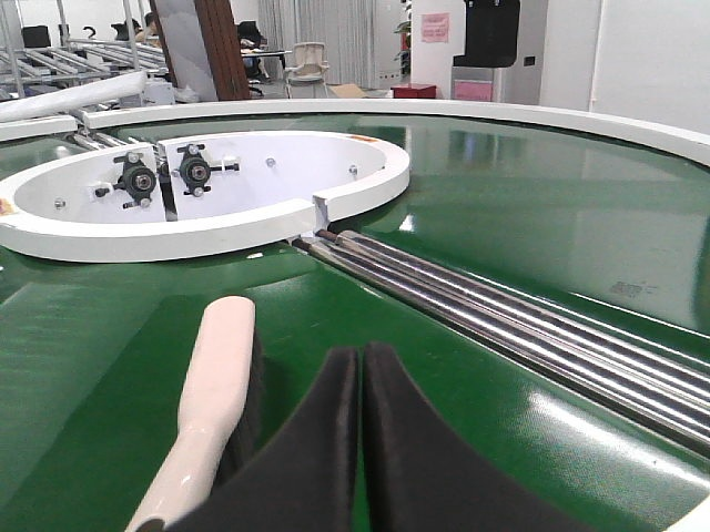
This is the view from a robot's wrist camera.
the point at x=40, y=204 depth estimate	855mm
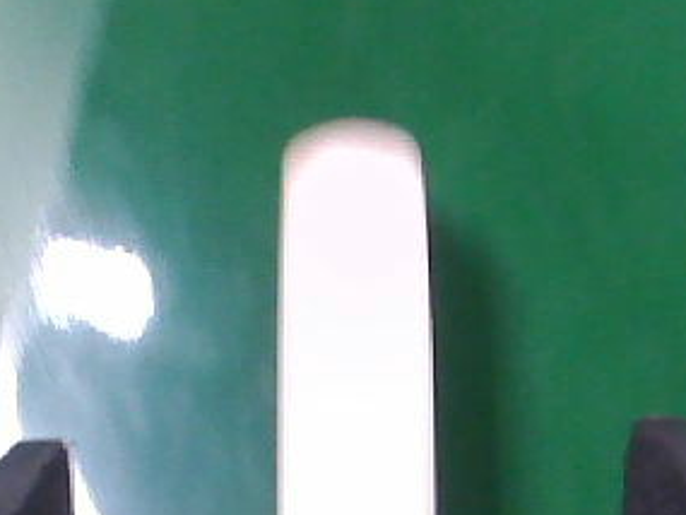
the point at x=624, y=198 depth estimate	364mm
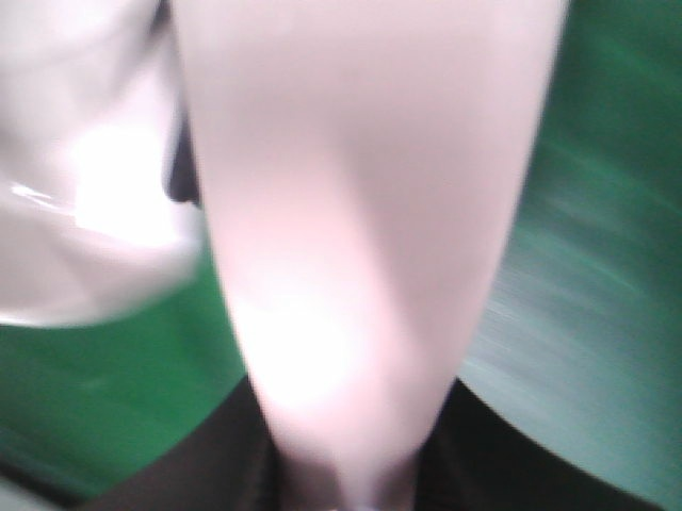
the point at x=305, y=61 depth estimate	69mm
